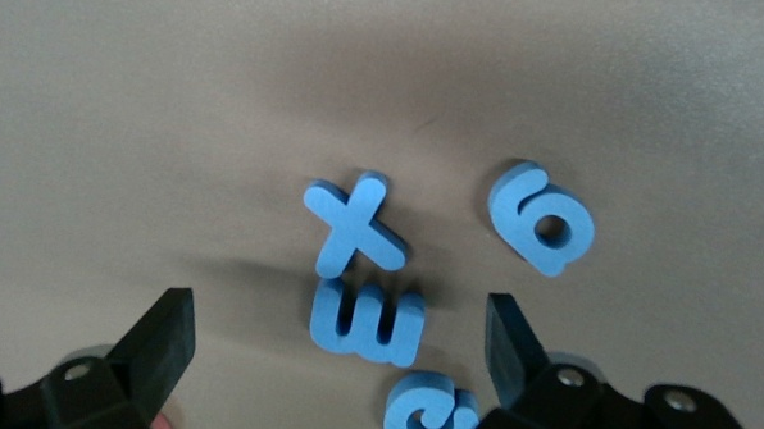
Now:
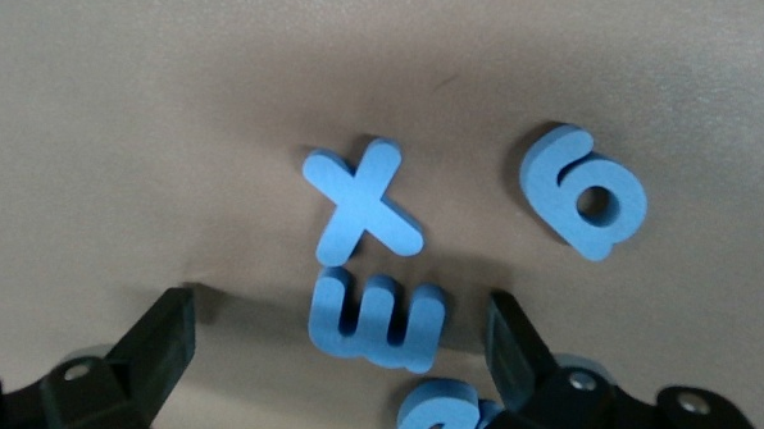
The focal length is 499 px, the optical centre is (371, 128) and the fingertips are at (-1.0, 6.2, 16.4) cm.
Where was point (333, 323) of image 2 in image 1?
[330, 325]
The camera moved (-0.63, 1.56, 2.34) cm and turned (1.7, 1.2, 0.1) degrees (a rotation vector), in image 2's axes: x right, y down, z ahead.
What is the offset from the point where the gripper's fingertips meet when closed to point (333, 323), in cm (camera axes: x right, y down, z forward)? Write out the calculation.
Same point in image 1: (330, 325)
Lens distortion: small
Without the rotation = (330, 325) rotated by (-1.7, -1.2, -0.1) degrees = (319, 343)
Parallax in y = 343 - 323 = 20 px
Pixels from centre = 343 - 128 = 215 px
Depth = (focal length · move down - pixels from centre · move ahead) / parallax = (499 · 1.56 - 215 · 2.34) / 20 = (778.44 - 503.1) / 20 = 275.34 / 20 = 13.8 cm
Right of the camera = (x - centre x) · depth / focal length = (333 - 371) · 13.8 / 499 = -1.1 cm
Down from the camera = (y - centre y) · depth / focal length = (323 - 128) · 13.8 / 499 = 5.4 cm
From the fingertips = (right, down, depth) - fingertips = (-1.1, 5.4, 13.8) - (-1.0, 6.2, 16.4) = (-0.1, -0.8, -2.6) cm
Between the fingers? maybe
